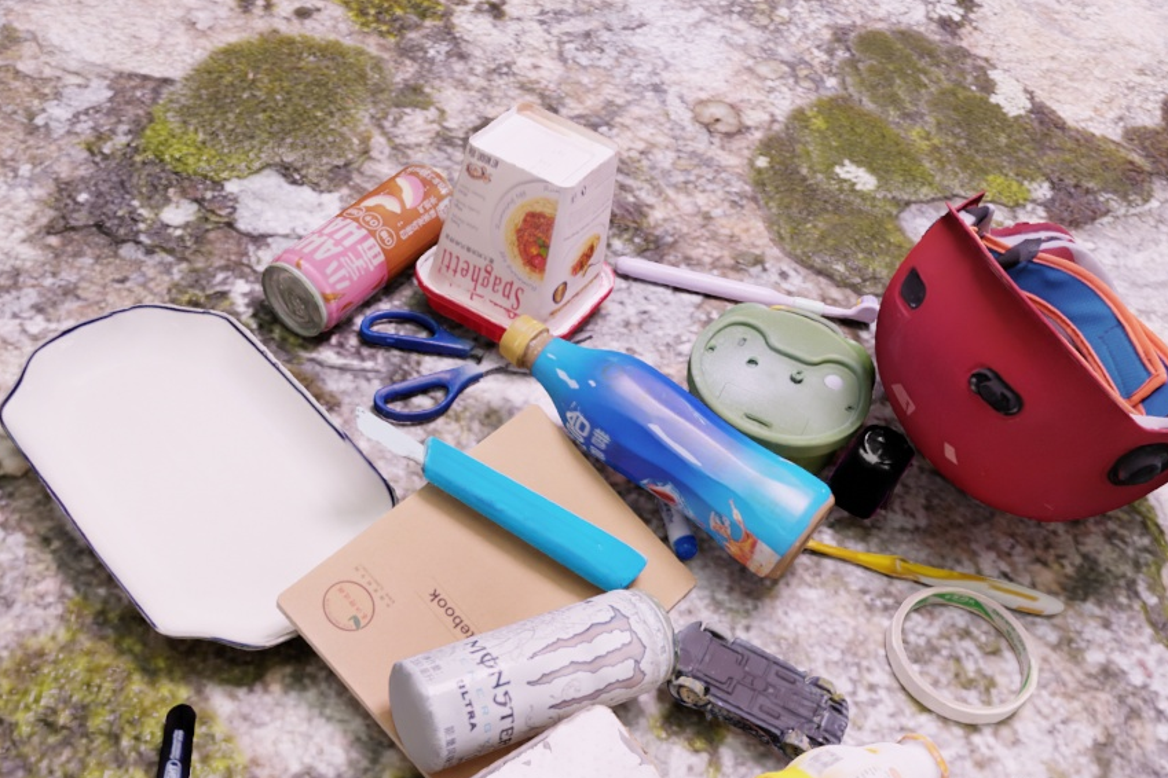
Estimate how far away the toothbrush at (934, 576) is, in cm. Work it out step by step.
Edges: (809, 542), (1063, 610)
Physical span parallel to the image plane ≈ 15.9 cm
Span in pixels = sqrt((1063 - 809)^2 + (610 - 542)^2) = 263 px
Focal length ≈ 1260 px
Depth = focal length * physical span / span in pixels = 1260 * 15.9 / 263 = 76.2 cm
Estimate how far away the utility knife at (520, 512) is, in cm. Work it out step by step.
Edges: (356, 409), (634, 580)
Physical span parallel to the image plane ≈ 18.4 cm
Span in pixels = sqrt((634 - 356)^2 + (580 - 409)^2) = 326 px
Depth = focal length * physical span / span in pixels = 1260 * 18.4 / 326 = 71.1 cm
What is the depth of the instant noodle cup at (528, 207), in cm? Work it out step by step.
Edges: (498, 116), (498, 340)
Physical span parallel to the image plane ≈ 14.7 cm
Span in pixels = 340 - 116 = 224 px
Depth = focal length * physical span / span in pixels = 1260 * 14.7 / 224 = 82.7 cm
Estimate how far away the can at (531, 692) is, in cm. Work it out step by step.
Edges: (393, 723), (674, 628)
Physical span parallel to the image plane ≈ 15.3 cm
Span in pixels = sqrt((674 - 393)^2 + (723 - 628)^2) = 297 px
Depth = focal length * physical span / span in pixels = 1260 * 15.3 / 297 = 64.9 cm
